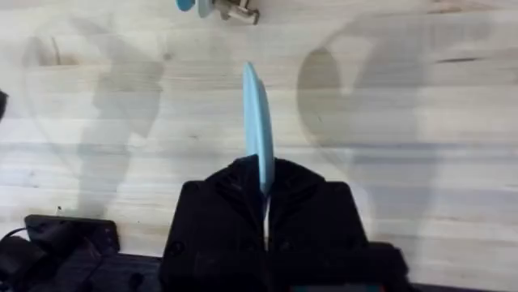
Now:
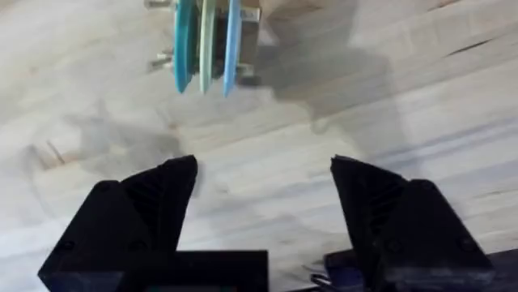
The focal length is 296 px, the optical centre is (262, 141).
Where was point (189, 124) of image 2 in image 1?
[182, 59]
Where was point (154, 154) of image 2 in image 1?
[143, 78]
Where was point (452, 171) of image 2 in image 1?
[414, 182]
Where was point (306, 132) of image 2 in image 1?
[286, 99]
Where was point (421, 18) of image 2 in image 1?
[420, 18]
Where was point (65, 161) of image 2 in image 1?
[61, 63]
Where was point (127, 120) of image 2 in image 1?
[128, 38]
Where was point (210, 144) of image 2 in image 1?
[195, 85]
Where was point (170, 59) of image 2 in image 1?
out of view
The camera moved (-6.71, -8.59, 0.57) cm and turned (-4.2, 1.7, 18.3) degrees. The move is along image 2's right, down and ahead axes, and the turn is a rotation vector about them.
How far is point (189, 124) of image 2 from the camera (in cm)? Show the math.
Same point in image 1: (182, 59)
Lens distortion: small
With the camera's turn undone = (182, 59) rotated by (4.2, -1.7, -18.3) degrees = (145, 66)
Shift in y = 66 - 124 = -58 px
Pixels from centre = 66 - 141 = -75 px
Depth = (focal length · move down - pixels from centre · move ahead) / shift = (296 · (-8.59) - (-75) · 0.57) / (-58) = (-2542.64 - (-42.75)) / (-58) = -2499.89 / (-58) = 43.1 cm
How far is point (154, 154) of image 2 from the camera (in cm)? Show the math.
Same point in image 1: (143, 78)
Lens distortion: small
With the camera's turn undone = (143, 78) rotated by (4.2, -1.7, -18.3) degrees = (113, 98)
Shift in y = 98 - 154 = -56 px
Pixels from centre = 98 - 141 = -43 px
Depth = (focal length · move down - pixels from centre · move ahead) / shift = (296 · (-8.59) - (-43) · 0.57) / (-56) = (-2542.64 - (-24.51)) / (-56) = -2518.13 / (-56) = 45.0 cm
